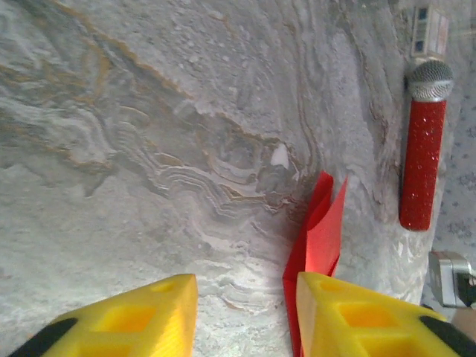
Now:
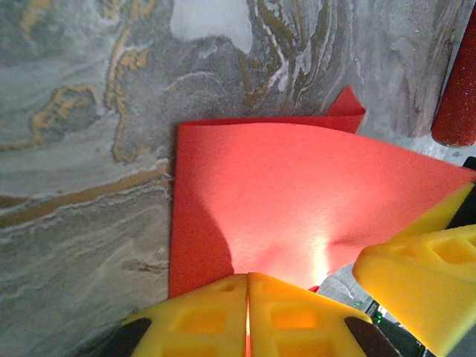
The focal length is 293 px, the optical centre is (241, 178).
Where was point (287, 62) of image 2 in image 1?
[298, 171]
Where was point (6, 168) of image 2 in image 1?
[241, 187]
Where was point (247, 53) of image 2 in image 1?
[286, 168]
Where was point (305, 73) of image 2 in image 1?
[305, 175]
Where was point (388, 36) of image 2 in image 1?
[343, 163]
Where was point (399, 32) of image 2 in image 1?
[350, 161]
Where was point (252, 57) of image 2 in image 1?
[288, 169]
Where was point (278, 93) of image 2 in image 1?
[295, 181]
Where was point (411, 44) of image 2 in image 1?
[360, 167]
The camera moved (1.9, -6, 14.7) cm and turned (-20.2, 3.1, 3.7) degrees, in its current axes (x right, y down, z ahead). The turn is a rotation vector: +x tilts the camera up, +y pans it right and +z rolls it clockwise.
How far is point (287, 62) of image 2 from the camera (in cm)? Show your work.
Match in image 1: (298, 171)
Lens distortion: small
Corrected for the turn = (298, 171) rotated by (20.2, -3.1, -3.7) degrees = (281, 59)
Disparity in x = 281 - 287 = -6 px, too small to triangulate
Estimated depth ≈ 7.7 cm
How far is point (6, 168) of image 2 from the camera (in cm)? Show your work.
Match in image 1: (241, 187)
Lens distortion: small
Corrected for the turn = (241, 187) rotated by (20.2, -3.1, -3.7) degrees = (222, 81)
Disparity in x = 222 - 6 = 216 px
Pixels from centre = 222 - 241 = -19 px
Depth = (focal length * move right - pixels from centre * move ahead) / disparity = (293 * 1.9 - (-19) * 14.7) / 216 = (556.7 - (-279.3)) / 216 = 836 / 216 = 3.9 cm
